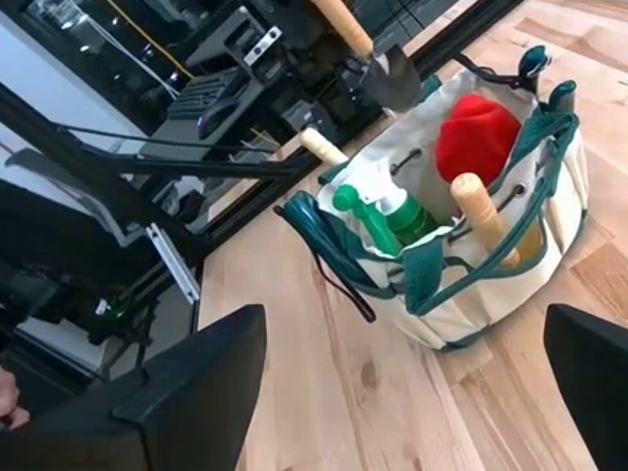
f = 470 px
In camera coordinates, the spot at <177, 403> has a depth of 0.07 m.
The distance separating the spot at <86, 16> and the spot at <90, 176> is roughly 3.26 m.
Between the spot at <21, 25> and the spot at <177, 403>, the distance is 4.11 m.
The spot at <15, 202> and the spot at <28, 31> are 1.30 m apart.
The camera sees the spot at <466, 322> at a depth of 0.34 m.
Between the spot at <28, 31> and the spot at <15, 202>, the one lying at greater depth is the spot at <28, 31>.
